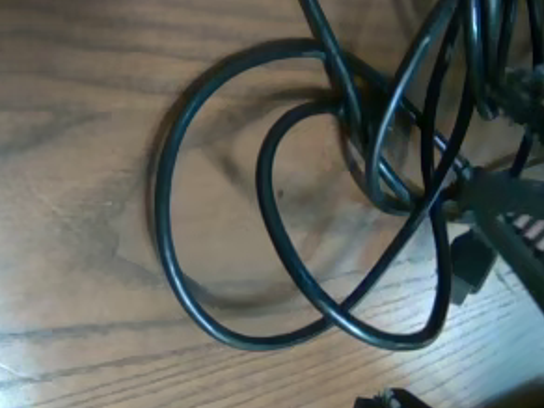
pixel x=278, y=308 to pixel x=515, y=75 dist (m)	0.137
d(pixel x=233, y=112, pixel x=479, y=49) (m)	0.101
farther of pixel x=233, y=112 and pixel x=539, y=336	pixel x=539, y=336
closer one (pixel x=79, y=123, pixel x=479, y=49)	pixel x=79, y=123
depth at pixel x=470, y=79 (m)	0.270
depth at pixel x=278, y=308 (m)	0.260
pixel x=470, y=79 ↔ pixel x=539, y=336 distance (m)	0.217
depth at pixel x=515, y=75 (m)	0.268
